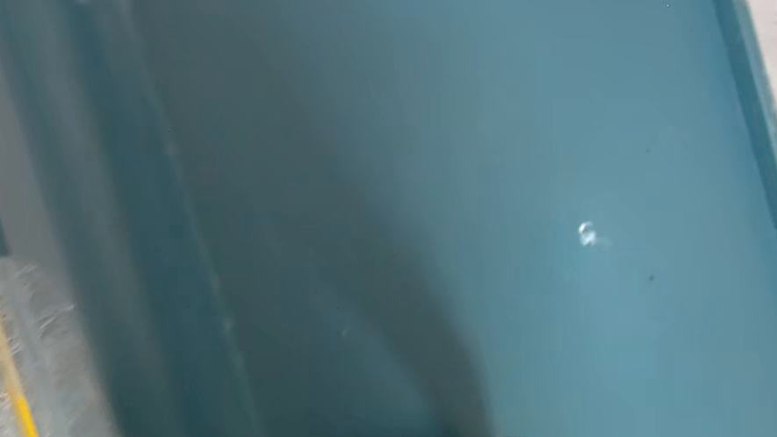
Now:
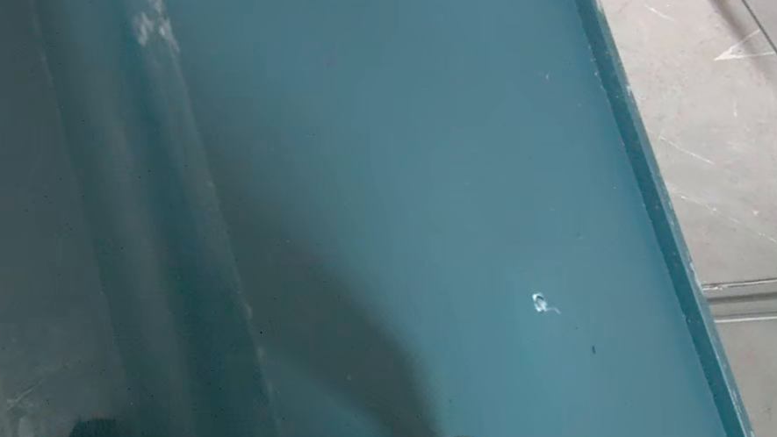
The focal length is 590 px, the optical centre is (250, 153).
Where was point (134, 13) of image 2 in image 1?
moved
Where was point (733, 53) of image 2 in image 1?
out of view
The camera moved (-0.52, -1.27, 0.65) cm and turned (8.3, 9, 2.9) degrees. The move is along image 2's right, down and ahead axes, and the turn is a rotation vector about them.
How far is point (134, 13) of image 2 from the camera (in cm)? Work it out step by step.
Match in image 1: it moved, so can't triangulate
Estimated depth ~ 7.8 cm
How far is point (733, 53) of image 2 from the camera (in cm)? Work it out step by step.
Match in image 1: out of view, so can't triangulate
Estimated depth ~ 43.0 cm
